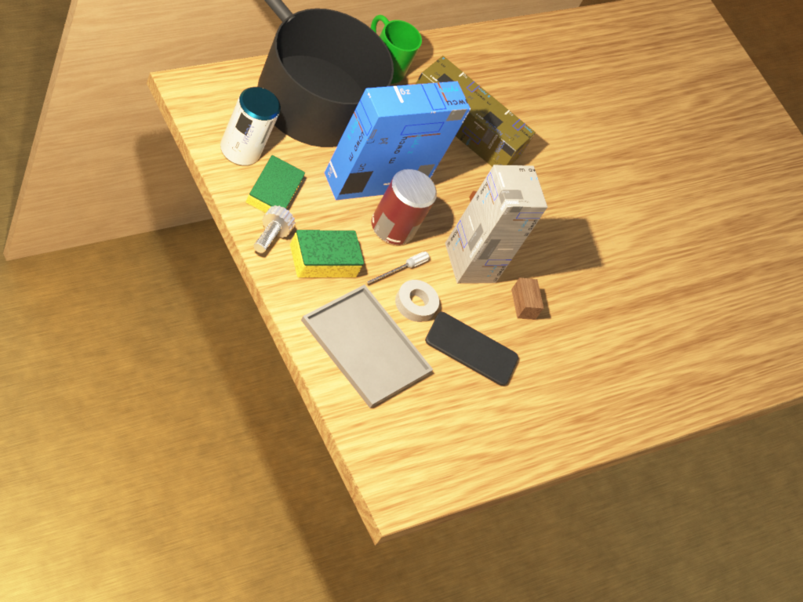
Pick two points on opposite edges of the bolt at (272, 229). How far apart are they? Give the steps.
Actual size ~ 8.1 cm
Endpoints: (256, 251), (287, 210)
Size in the image = sqrt((287 - 256)**2 + (251 - 210)**2) = 51 px
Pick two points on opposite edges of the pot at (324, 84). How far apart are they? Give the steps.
Actual size ~ 23.1 cm
Endpoints: (319, 146), (331, 9)
Size in the image = sqrt((331 - 319)**2 + (146 - 9)**2) = 138 px
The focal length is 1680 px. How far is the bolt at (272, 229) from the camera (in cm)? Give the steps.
Depth = focal length * actual size / size in the image = 1680 * 8.1 / 51 = 266.8 cm
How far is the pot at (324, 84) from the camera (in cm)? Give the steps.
Depth = focal length * actual size / size in the image = 1680 * 23.1 / 138 = 281.2 cm
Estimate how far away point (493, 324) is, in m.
2.650
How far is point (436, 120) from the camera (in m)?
2.583
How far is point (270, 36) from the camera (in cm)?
321.3
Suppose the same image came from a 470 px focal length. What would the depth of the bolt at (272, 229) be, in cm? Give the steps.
Depth = focal length * actual size / size in the image = 470 * 8.1 / 51 = 74.6 cm
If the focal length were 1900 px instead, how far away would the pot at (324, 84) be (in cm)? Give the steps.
Depth = focal length * actual size / size in the image = 1900 * 23.1 / 138 = 318.0 cm
